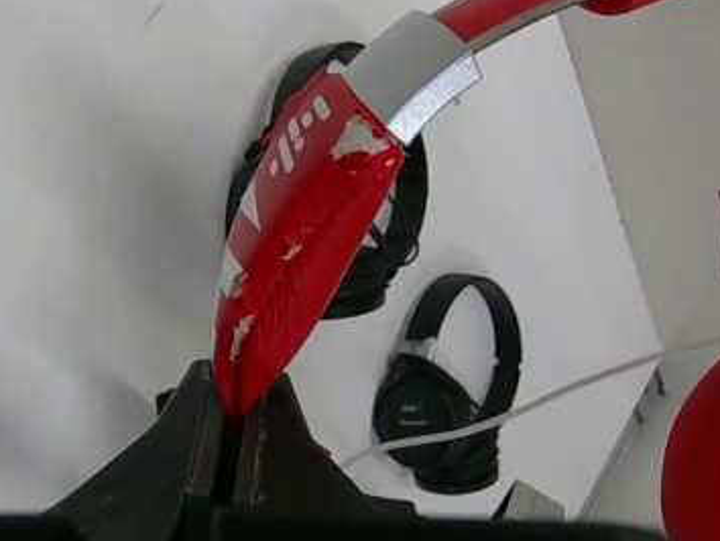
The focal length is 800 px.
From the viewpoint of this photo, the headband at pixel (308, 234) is 11.0cm away.
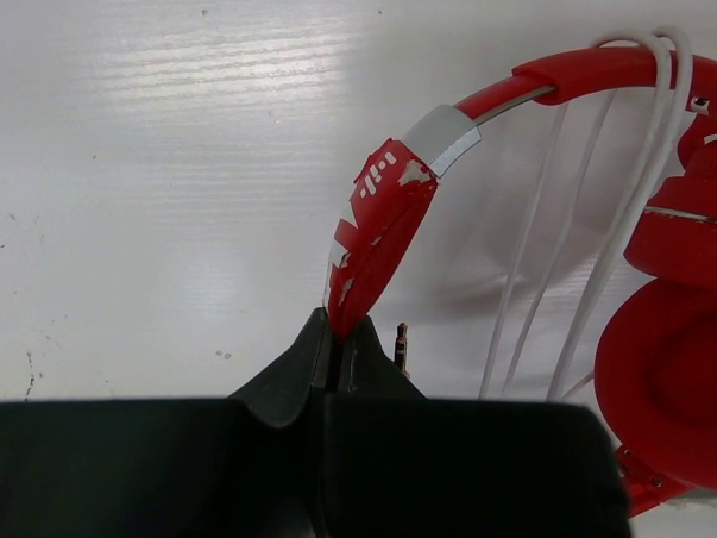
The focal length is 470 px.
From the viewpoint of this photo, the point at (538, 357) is 27.3cm away.
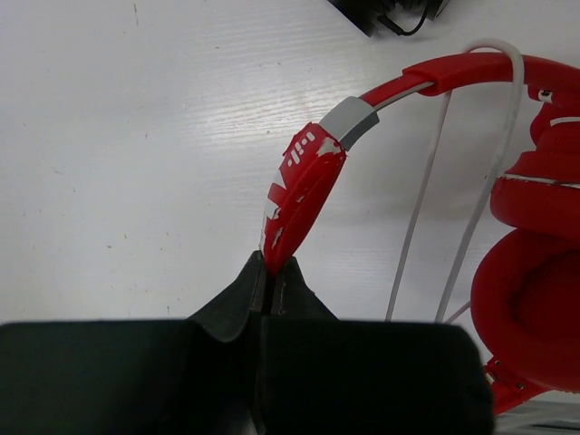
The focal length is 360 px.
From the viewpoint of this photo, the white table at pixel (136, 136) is 33.5cm away.
